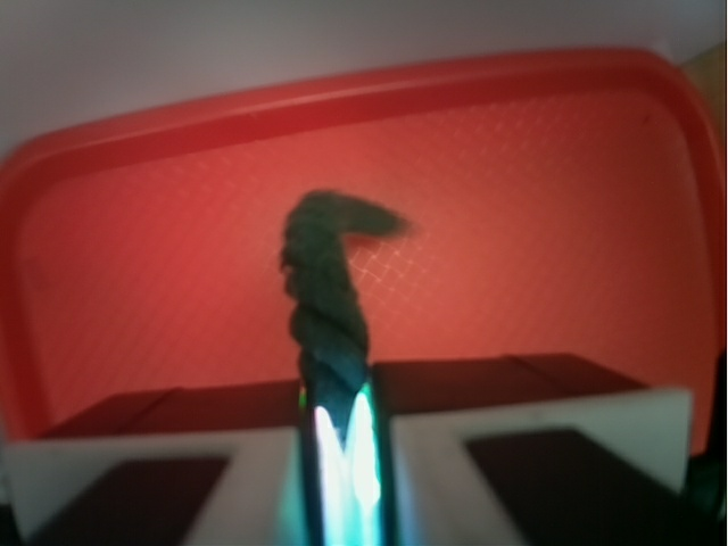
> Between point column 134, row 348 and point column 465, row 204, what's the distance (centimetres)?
18.5 cm
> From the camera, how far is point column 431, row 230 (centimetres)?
19.6 cm
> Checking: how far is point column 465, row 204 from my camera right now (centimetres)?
19.8 cm
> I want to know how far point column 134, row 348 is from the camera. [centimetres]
18.2 cm
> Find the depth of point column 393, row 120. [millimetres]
193 mm
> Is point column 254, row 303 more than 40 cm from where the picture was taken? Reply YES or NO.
NO
